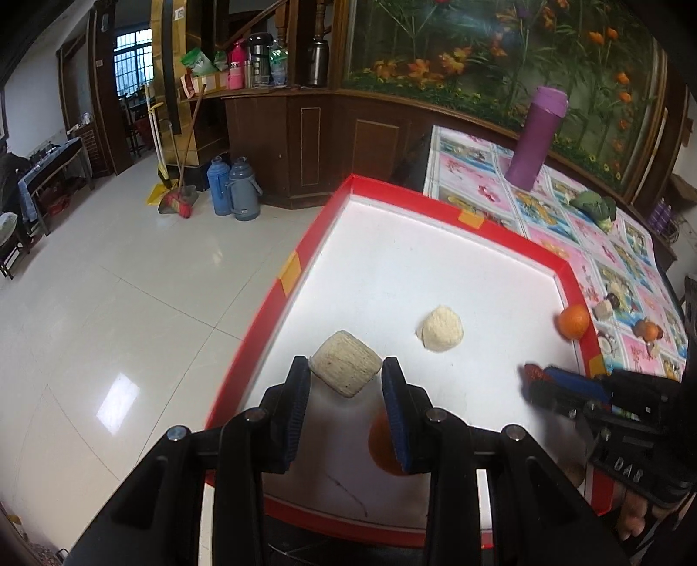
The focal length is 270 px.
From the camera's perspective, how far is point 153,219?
146.5cm

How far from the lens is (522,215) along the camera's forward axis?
0.33 m

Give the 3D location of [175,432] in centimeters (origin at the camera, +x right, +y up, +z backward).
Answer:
(-5.4, -4.3, -6.4)

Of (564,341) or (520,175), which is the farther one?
(520,175)

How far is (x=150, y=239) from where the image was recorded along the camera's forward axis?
1337mm

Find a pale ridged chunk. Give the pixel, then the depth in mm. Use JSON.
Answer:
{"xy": [345, 368], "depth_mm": 111}

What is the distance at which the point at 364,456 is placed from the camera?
120mm

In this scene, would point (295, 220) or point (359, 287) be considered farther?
point (295, 220)

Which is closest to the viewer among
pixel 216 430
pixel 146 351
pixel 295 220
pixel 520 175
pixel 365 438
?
pixel 216 430

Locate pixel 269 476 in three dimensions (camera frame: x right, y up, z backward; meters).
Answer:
(-0.038, -0.090, -0.108)

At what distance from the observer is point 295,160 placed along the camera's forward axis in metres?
1.33

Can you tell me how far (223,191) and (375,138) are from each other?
90.1 cm

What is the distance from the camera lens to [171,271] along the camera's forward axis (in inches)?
47.18

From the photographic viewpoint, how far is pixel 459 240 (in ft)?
0.81

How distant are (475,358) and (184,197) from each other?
1.92m

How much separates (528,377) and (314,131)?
1.46m

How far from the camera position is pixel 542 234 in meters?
0.31

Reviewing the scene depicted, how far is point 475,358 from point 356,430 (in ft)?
0.31
